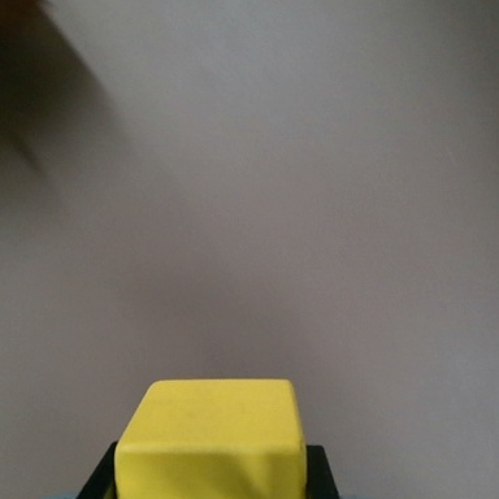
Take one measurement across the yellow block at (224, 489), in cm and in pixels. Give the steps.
Physical size ~ 5.0 cm
Edges: (117, 489), (304, 489)
Size in the image = 304 - 117 = 187 px
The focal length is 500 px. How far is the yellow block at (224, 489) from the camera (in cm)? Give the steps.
Depth = focal length * physical size / size in the image = 500 * 5.0 / 187 = 13.4 cm
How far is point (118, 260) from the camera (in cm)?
48.5
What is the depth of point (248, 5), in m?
0.44
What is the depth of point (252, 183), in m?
0.47
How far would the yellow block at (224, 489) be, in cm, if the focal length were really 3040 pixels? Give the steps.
Depth = focal length * physical size / size in the image = 3040 * 5.0 / 187 = 81.3 cm
